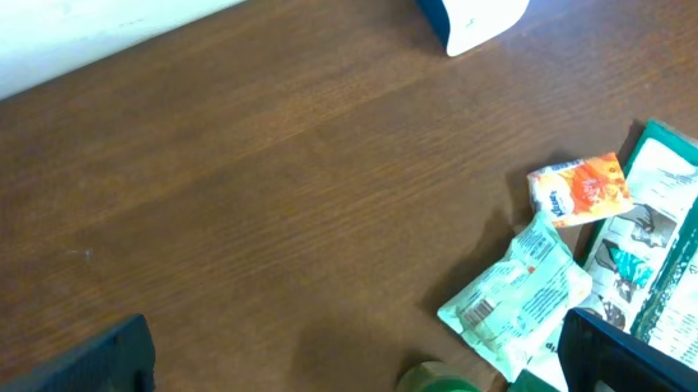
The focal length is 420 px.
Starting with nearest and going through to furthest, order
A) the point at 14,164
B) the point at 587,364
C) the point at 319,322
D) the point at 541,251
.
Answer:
the point at 587,364 < the point at 541,251 < the point at 319,322 < the point at 14,164

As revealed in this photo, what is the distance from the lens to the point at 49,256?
37.5cm

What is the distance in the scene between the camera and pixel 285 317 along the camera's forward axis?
366mm

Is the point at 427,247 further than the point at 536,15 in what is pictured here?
No

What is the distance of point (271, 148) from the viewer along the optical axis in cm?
39.1

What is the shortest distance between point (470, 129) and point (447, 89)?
4.5 centimetres

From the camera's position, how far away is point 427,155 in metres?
0.389

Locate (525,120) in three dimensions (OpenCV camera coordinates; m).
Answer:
(0.171, -0.074, 0.395)

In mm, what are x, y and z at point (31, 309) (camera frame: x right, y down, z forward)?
(-278, 100, 367)

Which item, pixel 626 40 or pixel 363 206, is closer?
pixel 363 206

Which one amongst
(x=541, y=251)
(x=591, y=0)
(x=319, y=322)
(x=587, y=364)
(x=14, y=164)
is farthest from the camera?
(x=591, y=0)

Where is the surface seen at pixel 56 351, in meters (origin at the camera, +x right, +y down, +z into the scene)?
(-0.252, 0.134, 0.361)

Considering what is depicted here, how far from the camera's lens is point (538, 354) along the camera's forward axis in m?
0.349

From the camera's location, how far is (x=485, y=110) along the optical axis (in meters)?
0.397

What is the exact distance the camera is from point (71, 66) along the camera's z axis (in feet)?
1.326

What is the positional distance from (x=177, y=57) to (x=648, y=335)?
0.502 m

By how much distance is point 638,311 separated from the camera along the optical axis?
0.351 meters

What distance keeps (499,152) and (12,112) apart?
467 millimetres

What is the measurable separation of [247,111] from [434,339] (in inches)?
10.68

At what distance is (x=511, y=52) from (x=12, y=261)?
1.664ft

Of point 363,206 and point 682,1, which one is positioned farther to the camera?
point 682,1

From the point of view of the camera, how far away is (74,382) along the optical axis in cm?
7.1

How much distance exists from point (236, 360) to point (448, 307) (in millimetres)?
188
